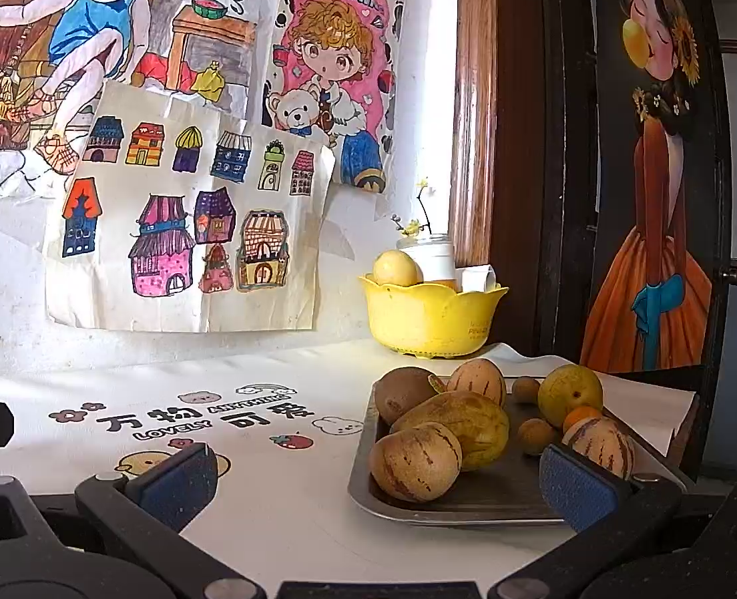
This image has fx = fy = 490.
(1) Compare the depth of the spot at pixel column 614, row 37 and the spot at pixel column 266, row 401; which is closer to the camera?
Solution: The spot at pixel column 266, row 401
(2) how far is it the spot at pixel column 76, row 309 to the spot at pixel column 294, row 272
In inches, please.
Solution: 11.9 in
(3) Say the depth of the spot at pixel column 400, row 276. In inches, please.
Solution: 25.0 in
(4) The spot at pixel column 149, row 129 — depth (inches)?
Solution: 18.9 in
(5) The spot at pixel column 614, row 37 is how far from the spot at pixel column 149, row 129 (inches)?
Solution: 41.8 in
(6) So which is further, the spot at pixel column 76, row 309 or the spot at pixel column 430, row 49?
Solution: The spot at pixel column 430, row 49
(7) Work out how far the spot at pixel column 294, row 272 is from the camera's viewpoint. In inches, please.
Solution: 26.2 in
